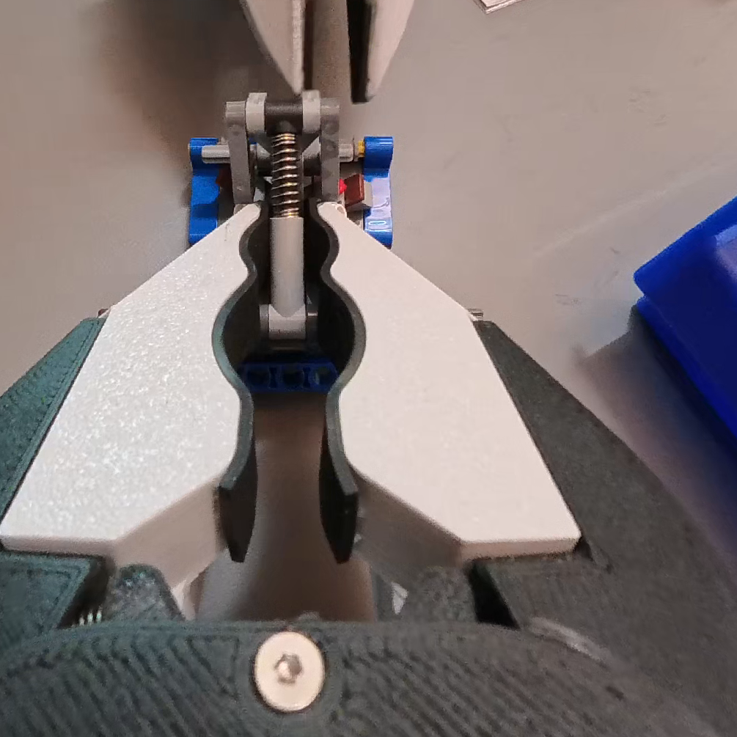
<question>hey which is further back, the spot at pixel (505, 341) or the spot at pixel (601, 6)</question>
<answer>The spot at pixel (601, 6).</answer>
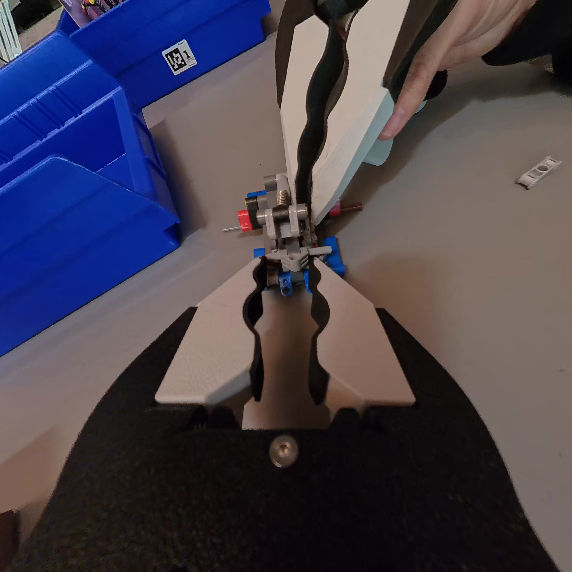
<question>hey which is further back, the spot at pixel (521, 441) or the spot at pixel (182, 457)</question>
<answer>The spot at pixel (521, 441).</answer>
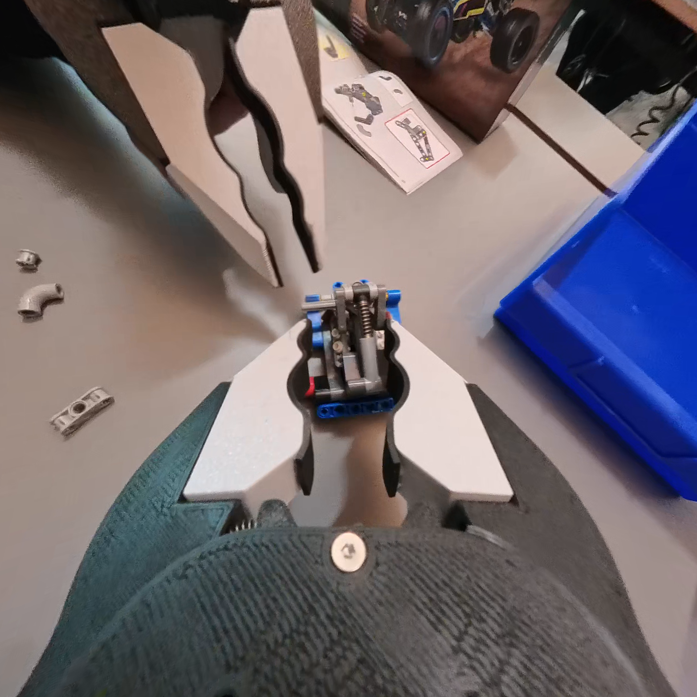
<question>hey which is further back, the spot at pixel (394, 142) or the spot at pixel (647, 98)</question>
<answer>The spot at pixel (647, 98).</answer>
